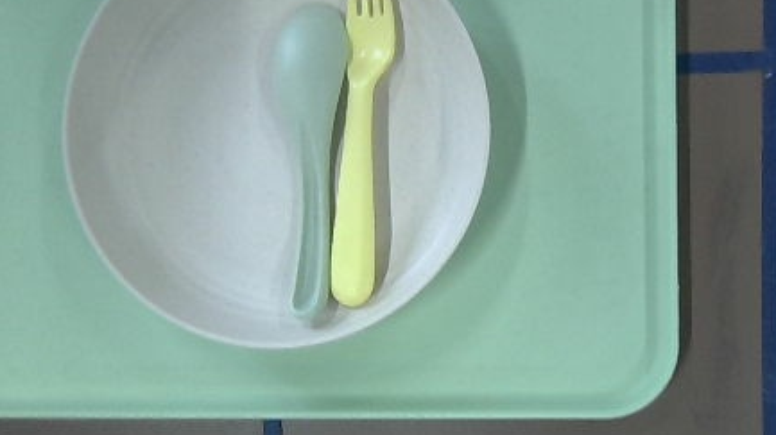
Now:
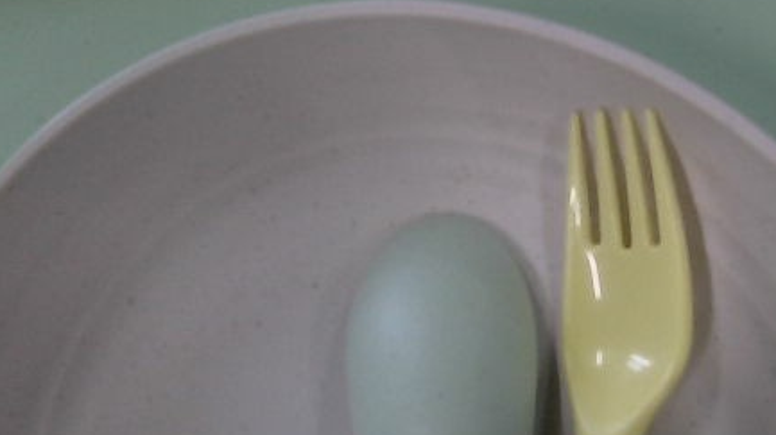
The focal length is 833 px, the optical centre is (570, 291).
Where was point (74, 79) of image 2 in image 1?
out of view
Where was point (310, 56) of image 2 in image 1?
out of view
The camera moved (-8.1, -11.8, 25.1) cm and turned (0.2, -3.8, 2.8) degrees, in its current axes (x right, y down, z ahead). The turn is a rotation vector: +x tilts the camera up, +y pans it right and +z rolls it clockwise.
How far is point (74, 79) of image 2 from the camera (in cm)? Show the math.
In image 1: out of view, so can't triangulate
Estimated depth ~ 17.3 cm
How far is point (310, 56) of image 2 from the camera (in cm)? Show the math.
In image 1: out of view, so can't triangulate
Estimated depth ~ 14.4 cm
